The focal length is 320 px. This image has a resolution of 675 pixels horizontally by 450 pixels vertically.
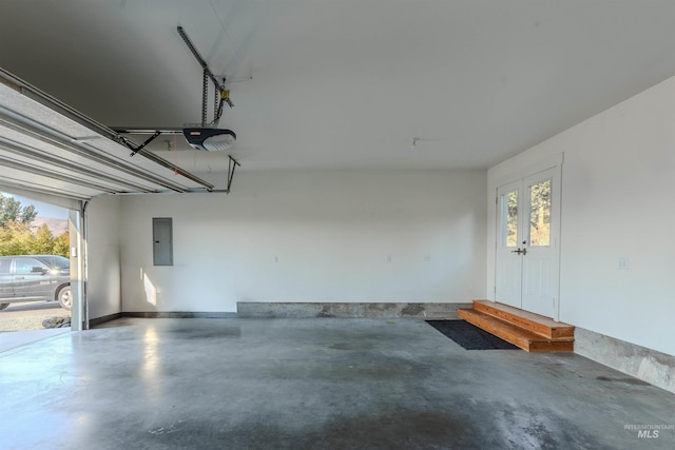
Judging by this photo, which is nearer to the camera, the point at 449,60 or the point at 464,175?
the point at 449,60

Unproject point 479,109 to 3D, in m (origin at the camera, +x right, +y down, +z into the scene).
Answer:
(1.46, -1.19, 3.30)

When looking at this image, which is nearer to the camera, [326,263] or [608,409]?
[608,409]

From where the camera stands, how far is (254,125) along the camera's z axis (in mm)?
3711

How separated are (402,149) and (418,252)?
2.16 metres

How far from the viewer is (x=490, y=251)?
5824 millimetres

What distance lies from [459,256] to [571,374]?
2.88m

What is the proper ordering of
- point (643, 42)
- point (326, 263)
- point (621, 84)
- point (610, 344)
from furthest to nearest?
point (326, 263), point (610, 344), point (621, 84), point (643, 42)

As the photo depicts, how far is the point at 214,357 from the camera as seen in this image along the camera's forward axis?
12.5 feet

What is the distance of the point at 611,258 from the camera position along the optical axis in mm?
3395

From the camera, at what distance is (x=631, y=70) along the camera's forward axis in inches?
103

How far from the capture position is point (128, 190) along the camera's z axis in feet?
15.7

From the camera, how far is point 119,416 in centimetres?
249

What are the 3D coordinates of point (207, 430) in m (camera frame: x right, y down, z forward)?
(-0.93, 1.47, 2.30)

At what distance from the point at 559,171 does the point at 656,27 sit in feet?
7.47

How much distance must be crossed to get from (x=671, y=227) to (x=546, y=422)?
2035 millimetres

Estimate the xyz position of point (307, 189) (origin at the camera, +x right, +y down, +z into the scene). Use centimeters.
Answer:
(-57, -68, 610)

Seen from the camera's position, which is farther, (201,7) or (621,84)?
(621,84)

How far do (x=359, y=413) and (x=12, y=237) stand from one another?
8924 millimetres

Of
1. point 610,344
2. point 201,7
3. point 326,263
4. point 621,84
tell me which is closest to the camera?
point 201,7

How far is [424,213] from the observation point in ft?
19.8

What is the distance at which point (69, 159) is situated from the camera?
302cm

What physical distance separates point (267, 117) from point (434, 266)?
407 cm
